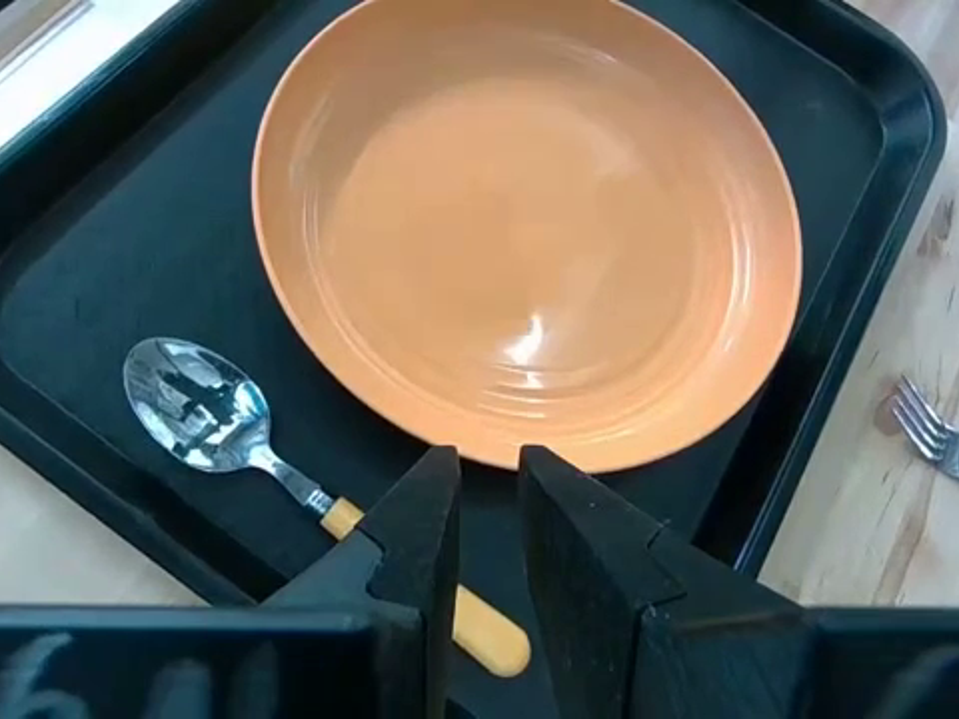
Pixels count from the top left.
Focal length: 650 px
Tapping the spoon seen at x=202, y=410 on its left side as the camera sees it: will that move the spoon seen at x=202, y=410 away from the fork seen at x=954, y=452?
a: no b: yes
a: no
Suppose a sheet of paper hides the photo's right half. Would most of the spoon seen at x=202, y=410 be hidden?
a: no b: yes
a: no
Which side of the tray seen at x=82, y=252 do I nudge, right or left, so it ends up closer to the middle of the image?
a: right b: left
b: left
After turning the printed photo 360 degrees, which side of the yellow-orange handle seen at x=492, y=638 is the fork seen at x=954, y=452 on, right or left?
a: left b: right
b: right
